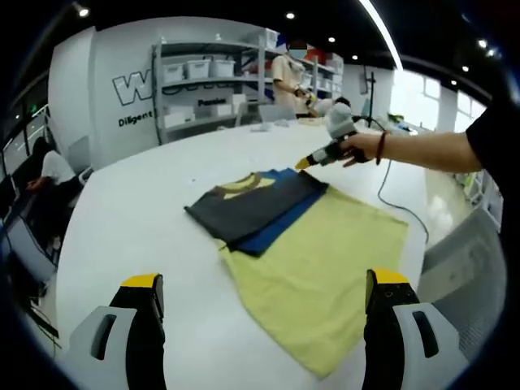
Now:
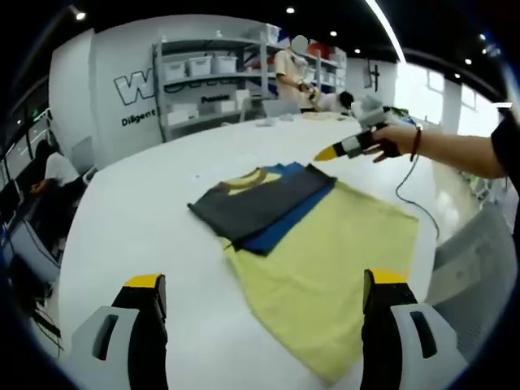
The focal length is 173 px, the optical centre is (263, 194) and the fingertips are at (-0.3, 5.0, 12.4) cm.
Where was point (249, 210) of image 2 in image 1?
[243, 214]
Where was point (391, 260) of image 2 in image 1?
[380, 262]
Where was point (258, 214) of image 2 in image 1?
[252, 218]
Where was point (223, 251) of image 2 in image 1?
[218, 252]
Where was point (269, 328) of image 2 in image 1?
[262, 325]
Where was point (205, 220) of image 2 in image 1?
[201, 223]
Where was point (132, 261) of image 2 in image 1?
[130, 261]
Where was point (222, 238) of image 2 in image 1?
[217, 240]
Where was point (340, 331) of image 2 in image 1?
[331, 327]
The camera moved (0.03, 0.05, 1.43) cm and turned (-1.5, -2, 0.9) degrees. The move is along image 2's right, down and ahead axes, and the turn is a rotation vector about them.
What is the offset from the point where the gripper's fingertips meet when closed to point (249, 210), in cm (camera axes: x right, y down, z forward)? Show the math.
In image 1: (243, 214)
Lens distortion: small
Corrected for the turn = (243, 214) rotated by (1.5, 2, -0.9) degrees = (249, 210)
Disparity in x = 249 - 249 = 0 px, too small to triangulate
Depth by eye ≈ 32.8 cm
Right of the camera = (x - centre x) × depth / focal length = (249 - 263) × 32.8 / 173 = -2.7 cm
Down from the camera = (y - centre y) × depth / focal length = (210 - 194) × 32.8 / 173 = 3.0 cm
From the fingertips = (right, down, depth) - fingertips = (-2.7, 3.0, 32.8) - (-0.3, 5.0, 12.4) = (-2.4, -2.0, 20.4) cm
Between the fingers? no
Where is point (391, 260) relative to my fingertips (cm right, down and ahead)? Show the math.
In image 1: (380, 262)
Lens distortion: too large to triangulate
Depth by eye ≈ 21.3 cm
Right of the camera ≈ 21.1 cm
Down from the camera ≈ 10.9 cm
From the fingertips = (right, down, depth) - fingertips = (21.1, 10.9, 21.3) - (-0.3, 5.0, 12.4) = (21.4, 5.9, 8.9) cm
Between the fingers? no
